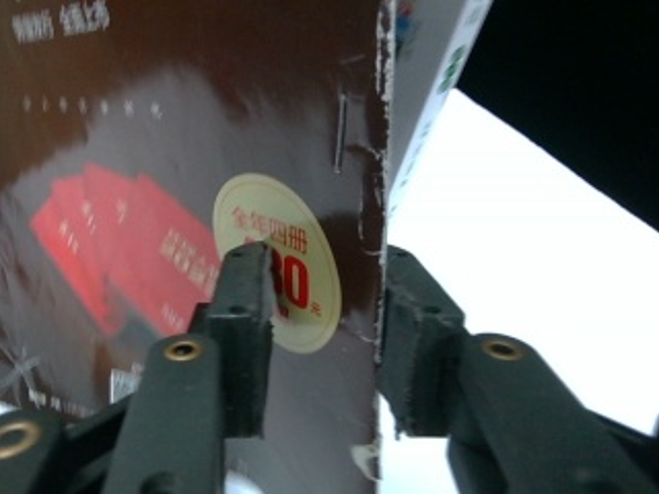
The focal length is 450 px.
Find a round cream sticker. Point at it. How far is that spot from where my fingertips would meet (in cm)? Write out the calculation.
Where the fingertips would meet: at (317, 276), depth ~ 11.4 cm
Round cream sticker: at (297, 248), depth ~ 9.6 cm
Ahead = object depth - fingertip depth = 9.6 - 11.4 = -1.8 cm
Right of the fingertips ~ -0.6 cm
Down from the fingertips ~ -0.7 cm
Straight-line distance = sqrt(ahead**2 + right**2 + down**2) = sqrt((-1.8)**2 + (-0.6)**2 + (-0.7)**2) = 2.0 cm
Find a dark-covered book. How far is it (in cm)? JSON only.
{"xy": [155, 186], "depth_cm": 13.6}
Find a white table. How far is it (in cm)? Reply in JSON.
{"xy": [546, 229], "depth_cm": 36.8}
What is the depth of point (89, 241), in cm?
17.2
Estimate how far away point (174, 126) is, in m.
0.117
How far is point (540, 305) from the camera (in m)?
0.313
